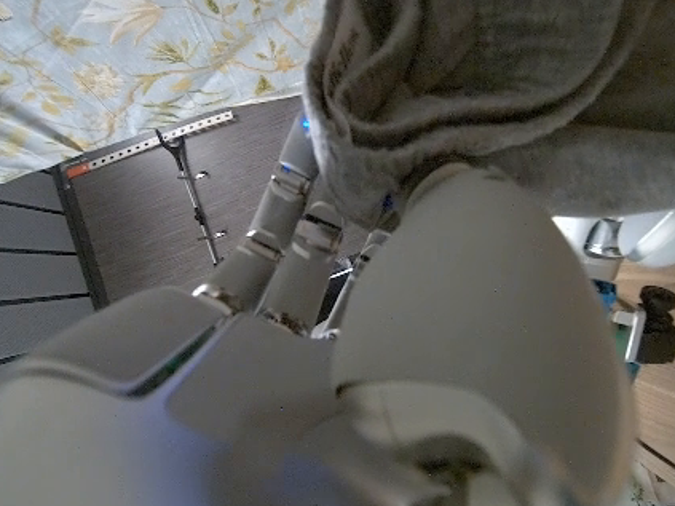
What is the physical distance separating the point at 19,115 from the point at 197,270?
48.57 inches

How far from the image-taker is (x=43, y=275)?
1592 millimetres

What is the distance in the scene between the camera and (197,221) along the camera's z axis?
1.83 meters

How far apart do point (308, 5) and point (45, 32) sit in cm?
37.7

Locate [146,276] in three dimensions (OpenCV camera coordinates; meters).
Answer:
(-0.930, 0.109, 1.832)

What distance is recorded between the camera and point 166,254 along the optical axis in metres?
1.83

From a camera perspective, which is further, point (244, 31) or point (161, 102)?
point (161, 102)

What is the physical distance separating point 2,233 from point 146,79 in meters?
1.29

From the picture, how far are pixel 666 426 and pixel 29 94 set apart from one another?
925 mm

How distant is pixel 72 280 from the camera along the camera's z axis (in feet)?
5.61

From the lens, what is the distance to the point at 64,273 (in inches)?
66.14

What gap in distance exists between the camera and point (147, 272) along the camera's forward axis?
1832 mm

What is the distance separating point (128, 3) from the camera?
1.654 ft

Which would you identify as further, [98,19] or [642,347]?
[98,19]

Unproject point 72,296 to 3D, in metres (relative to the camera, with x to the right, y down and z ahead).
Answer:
(-1.164, 0.177, 1.682)

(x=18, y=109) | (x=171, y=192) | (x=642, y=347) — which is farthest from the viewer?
(x=171, y=192)

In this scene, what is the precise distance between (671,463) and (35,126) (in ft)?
3.28

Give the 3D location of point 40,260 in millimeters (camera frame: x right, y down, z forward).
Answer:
(-1236, 31, 1604)

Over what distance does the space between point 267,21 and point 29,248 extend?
4.992 feet

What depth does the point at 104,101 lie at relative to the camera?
670 millimetres

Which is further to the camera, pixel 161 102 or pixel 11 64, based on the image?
pixel 161 102

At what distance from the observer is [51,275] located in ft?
5.33

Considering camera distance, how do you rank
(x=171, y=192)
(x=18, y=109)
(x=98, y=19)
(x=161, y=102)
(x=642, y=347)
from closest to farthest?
(x=642, y=347)
(x=98, y=19)
(x=18, y=109)
(x=161, y=102)
(x=171, y=192)
